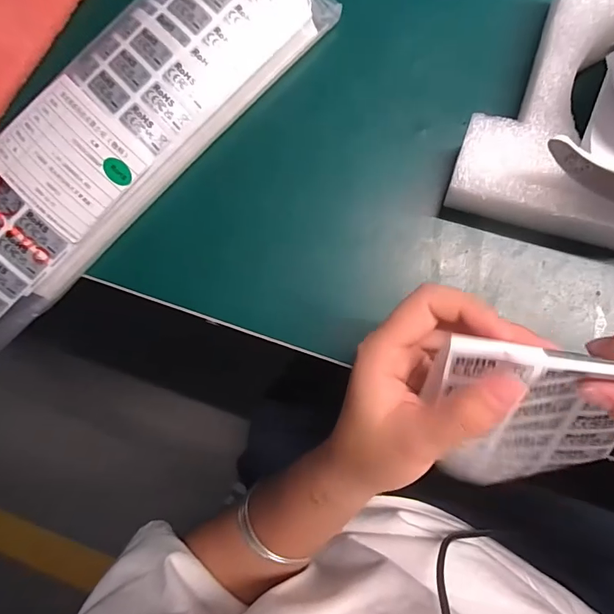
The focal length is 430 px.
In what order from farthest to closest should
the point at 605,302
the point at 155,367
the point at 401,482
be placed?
the point at 155,367, the point at 605,302, the point at 401,482

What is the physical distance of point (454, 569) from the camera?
0.980 feet

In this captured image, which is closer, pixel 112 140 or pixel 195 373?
pixel 112 140

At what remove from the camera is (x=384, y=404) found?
0.201 meters

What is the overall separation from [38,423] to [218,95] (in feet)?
3.496

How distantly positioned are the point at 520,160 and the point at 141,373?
1.118 metres

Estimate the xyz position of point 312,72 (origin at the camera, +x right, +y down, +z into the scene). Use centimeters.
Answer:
(0.4, -15.9, 29.6)

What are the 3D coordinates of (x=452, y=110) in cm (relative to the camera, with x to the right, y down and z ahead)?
(9.7, -13.0, 28.3)

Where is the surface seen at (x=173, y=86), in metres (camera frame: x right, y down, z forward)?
(-0.083, -0.139, 0.279)

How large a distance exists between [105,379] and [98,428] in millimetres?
156

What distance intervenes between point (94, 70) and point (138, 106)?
4.2 cm

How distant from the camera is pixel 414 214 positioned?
318mm

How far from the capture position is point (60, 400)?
1055 millimetres

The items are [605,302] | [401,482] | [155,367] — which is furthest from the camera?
[155,367]

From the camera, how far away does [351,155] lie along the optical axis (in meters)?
0.312

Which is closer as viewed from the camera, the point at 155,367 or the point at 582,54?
the point at 582,54

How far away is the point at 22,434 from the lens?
104.6 cm

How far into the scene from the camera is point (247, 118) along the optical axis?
0.300 metres

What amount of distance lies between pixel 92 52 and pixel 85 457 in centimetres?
115.5

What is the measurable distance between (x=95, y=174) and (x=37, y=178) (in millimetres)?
36

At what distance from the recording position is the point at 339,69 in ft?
0.968

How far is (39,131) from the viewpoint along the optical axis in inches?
11.24

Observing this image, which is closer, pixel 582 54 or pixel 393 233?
pixel 582 54
